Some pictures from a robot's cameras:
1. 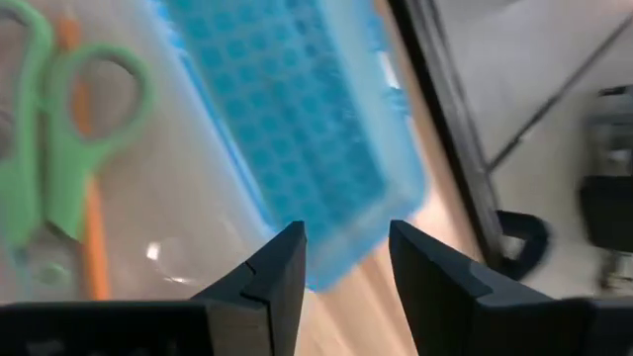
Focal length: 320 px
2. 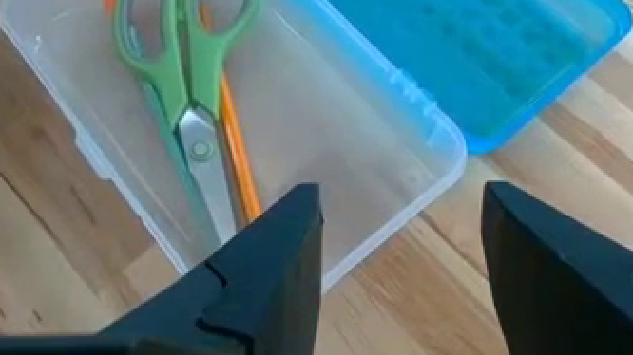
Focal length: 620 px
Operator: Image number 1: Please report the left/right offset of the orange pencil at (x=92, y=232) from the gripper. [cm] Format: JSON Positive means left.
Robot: {"left_cm": 12.2}
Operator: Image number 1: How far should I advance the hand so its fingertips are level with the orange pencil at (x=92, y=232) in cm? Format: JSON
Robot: {"estimate_cm": 4.0}
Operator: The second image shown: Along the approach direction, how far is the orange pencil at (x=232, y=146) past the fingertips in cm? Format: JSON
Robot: {"estimate_cm": 17.7}
